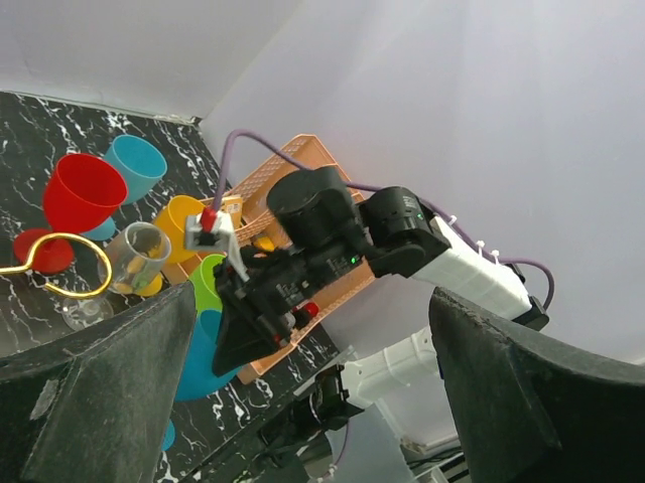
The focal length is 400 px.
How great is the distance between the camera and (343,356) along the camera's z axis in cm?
93.3

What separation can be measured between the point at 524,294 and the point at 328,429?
383 millimetres

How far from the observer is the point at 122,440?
9.4 centimetres

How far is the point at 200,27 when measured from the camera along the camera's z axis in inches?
33.38

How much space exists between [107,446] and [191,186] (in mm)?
867

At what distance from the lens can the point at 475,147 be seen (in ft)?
2.51

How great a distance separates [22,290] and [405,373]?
21.09 inches

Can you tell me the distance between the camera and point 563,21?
26.38 inches

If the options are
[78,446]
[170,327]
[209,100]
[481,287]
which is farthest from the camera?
[209,100]

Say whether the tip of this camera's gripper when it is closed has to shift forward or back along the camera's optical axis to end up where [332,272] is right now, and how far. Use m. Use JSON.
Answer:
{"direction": "forward", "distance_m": 0.242}

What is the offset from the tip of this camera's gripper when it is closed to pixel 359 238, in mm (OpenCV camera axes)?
(43, -24, 222)

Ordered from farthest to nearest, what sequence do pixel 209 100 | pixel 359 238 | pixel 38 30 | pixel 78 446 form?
pixel 209 100 > pixel 38 30 > pixel 359 238 > pixel 78 446

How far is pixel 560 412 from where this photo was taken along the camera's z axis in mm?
68

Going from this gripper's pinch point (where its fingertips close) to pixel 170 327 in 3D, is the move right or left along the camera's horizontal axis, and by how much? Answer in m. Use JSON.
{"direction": "left", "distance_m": 0.044}

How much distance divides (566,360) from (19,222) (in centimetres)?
67.8

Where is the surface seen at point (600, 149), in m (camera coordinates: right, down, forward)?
(0.489, -0.163, 0.670)

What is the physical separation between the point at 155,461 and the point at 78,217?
44.6 cm

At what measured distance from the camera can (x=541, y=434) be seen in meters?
0.07

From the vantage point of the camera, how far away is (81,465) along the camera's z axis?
7.9 centimetres

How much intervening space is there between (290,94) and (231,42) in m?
0.18

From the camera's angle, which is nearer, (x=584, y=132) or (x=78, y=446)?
(x=78, y=446)

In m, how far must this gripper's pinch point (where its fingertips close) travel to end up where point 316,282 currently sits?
0.25

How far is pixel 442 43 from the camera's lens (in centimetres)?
77.4

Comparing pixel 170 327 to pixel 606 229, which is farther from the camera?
pixel 606 229

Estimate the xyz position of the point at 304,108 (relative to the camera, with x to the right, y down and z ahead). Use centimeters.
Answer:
(-2.5, -33.0, 95.7)

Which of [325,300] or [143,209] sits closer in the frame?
[143,209]

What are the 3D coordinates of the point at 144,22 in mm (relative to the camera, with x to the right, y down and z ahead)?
(-333, -433, 763)
